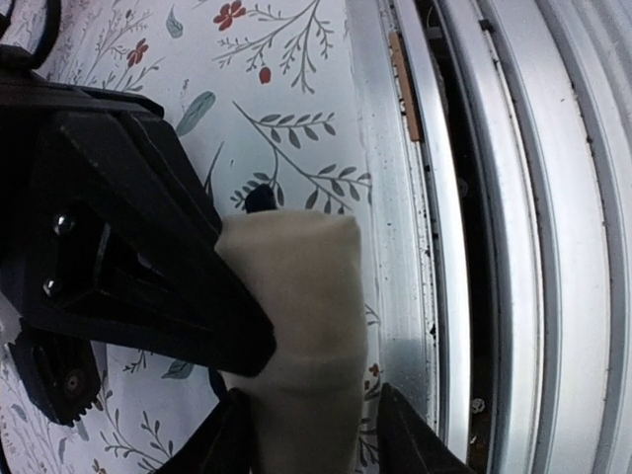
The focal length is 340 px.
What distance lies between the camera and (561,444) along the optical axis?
0.082m

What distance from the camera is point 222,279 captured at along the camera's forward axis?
0.076m

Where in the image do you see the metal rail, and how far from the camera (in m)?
(503, 197), 0.099 m

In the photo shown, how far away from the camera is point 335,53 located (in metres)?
0.121

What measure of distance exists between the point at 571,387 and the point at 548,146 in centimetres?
8.4

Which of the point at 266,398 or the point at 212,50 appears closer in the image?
the point at 266,398

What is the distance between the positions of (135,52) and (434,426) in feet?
0.793

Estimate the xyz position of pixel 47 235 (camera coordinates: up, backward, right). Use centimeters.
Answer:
(-0.1, -6.6, -6.6)

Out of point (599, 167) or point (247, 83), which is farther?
point (247, 83)

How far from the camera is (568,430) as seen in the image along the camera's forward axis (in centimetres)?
8.2

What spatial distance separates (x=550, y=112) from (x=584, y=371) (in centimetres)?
9.2

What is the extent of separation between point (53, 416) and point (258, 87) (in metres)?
0.170

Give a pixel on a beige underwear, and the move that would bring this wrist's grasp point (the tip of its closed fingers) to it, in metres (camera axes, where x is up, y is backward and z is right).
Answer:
(296, 296), offset (0.036, 0.011, -0.004)

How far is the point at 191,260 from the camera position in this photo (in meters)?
0.072

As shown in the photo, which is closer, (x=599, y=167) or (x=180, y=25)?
(x=599, y=167)

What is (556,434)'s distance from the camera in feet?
0.273

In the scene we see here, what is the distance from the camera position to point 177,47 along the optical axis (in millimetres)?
148

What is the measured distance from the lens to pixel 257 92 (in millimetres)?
129

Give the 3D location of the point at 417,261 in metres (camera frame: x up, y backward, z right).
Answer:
(-0.011, -0.121, 0.039)
